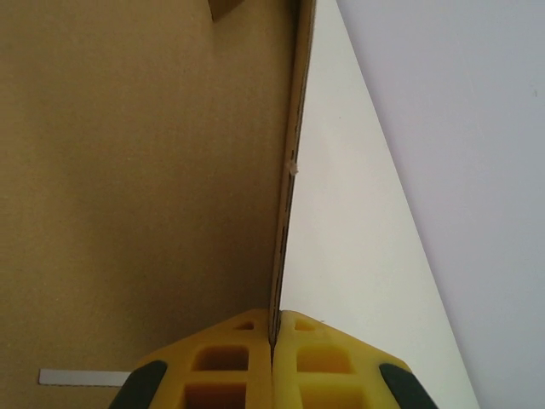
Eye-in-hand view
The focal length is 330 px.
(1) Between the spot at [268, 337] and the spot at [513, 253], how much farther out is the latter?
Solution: 36.4 cm
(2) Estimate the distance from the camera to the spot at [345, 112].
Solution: 39.4 cm
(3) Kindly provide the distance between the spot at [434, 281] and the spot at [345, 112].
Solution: 31.5 cm
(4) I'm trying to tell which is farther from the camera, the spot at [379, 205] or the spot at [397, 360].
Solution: the spot at [379, 205]
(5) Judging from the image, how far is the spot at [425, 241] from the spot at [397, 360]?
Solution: 48.7 cm
